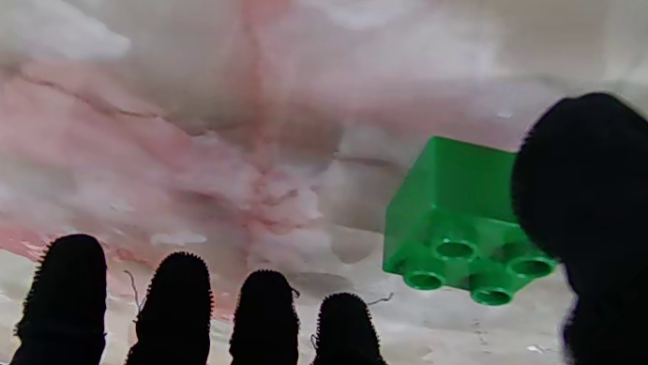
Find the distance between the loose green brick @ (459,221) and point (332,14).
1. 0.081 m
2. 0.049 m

2

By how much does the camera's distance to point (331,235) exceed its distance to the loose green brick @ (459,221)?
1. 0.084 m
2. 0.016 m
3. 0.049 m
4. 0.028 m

3

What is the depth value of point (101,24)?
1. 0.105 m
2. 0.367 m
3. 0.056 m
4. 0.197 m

1

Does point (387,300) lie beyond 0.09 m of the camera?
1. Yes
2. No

1

